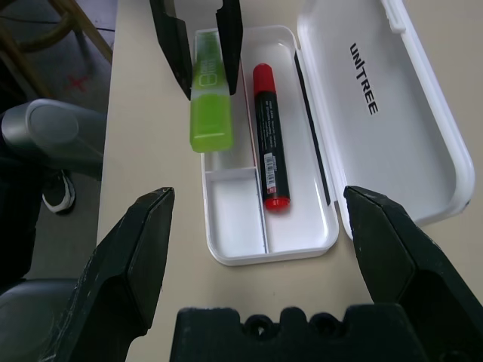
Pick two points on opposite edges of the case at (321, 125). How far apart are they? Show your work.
True size ≈ 15.1 cm
Opposite edges: (201, 160), (440, 91)
Apparent size = √((440 − 201)² + (160 − 91)²) = 249 px
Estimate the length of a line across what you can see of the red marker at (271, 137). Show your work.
True size ≈ 1.7 cm
Opposite edges: (258, 139), (281, 136)
Apparent size = √((281 − 258)² + (139 − 136)²) = 23 px
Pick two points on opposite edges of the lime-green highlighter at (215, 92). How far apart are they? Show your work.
True size ≈ 2.4 cm
Opposite edges: (192, 92), (229, 92)
Apparent size = 229 − 192 = 37 px
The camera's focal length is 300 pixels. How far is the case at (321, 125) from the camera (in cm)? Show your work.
Distance = focal length × true size / apparent size = 300 × 15.1 / 249 = 18.2 cm
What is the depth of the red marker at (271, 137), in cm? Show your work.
Distance = focal length × true size / apparent size = 300 × 1.7 / 23 = 22.2 cm
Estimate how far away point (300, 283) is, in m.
0.191
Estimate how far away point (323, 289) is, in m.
0.190
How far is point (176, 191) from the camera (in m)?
0.218
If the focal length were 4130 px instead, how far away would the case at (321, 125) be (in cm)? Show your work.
Distance = focal length × true size / apparent size = 4130 × 15.1 / 249 = 250.5 cm
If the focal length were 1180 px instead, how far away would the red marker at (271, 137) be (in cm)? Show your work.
Distance = focal length × true size / apparent size = 1180 × 1.7 / 23 = 87.2 cm
